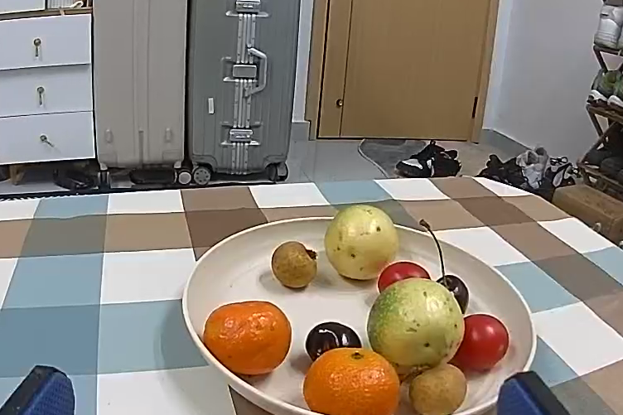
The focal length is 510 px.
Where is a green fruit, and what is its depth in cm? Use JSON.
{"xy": [415, 323], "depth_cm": 29.5}
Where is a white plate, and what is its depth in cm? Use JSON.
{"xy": [231, 270], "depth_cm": 41.3}
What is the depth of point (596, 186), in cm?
192.5
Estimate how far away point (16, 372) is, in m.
0.302
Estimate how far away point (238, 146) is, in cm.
199.6
